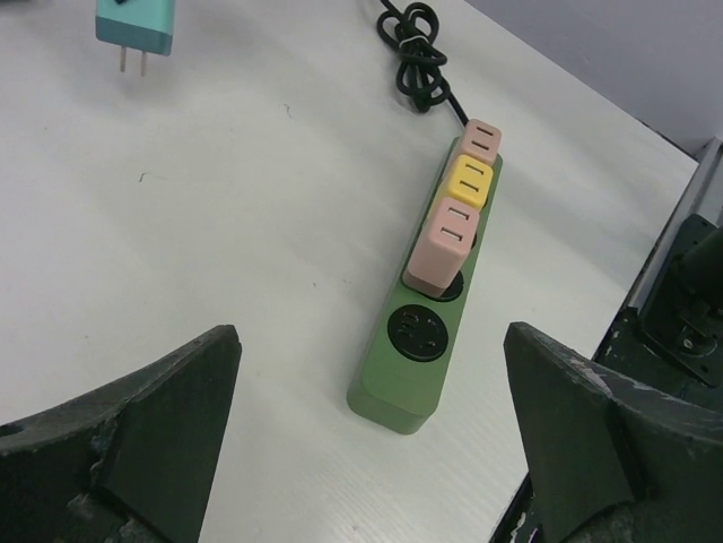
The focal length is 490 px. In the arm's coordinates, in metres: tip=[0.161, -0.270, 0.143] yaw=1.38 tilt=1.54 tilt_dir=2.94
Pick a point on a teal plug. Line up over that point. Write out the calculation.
Teal plug: pixel (132, 22)
Where the gripper would land: (301, 463)
Error right in the picture ≈ -0.143 m
Error up in the picture ≈ 0.245 m
Picture right, in the arm's axes = (cos(yaw), sin(yaw)) = (cos(1.38), sin(1.38)) = (0.190, 0.982)
Picture up, in the arm's axes = (-sin(yaw), cos(yaw)) = (-0.982, 0.190)
Move = error right × picture right + error up × picture up = -0.143 × (0.190, 0.982) + 0.245 × (-0.982, 0.190) = (-0.268, -0.094) m
New position = tip + move = (0.161, -0.270) + (-0.268, -0.094) = (-0.107, -0.364) m
Length of the move = √((-0.268)² + (-0.094)²) = 0.284 m
Lined up before the move (within 0.02 m)? 0.284 ≥ 0.02, so no
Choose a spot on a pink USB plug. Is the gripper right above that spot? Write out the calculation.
Pink USB plug: pixel (445, 242)
Where the gripper would land: (301, 463)
Error right in the picture ≈ 0.057 m
Error up in the picture ≈ 0.097 m
Picture right, in the arm's axes = (cos(yaw), sin(yaw)) = (cos(1.38), sin(1.38)) = (0.190, 0.982)
Picture up, in the arm's axes = (-sin(yaw), cos(yaw)) = (-0.982, 0.190)
Move = error right × picture right + error up × picture up = 0.057 × (0.190, 0.982) + 0.097 × (-0.982, 0.190) = (-0.084, 0.074) m
New position = tip + move = (0.161, -0.270) + (-0.084, 0.074) = (0.077, -0.196) m
Length of the move = √((-0.084)² + 0.074²) = 0.112 m
Lined up (within 0.02 m)? 0.112 ≥ 0.02, so no
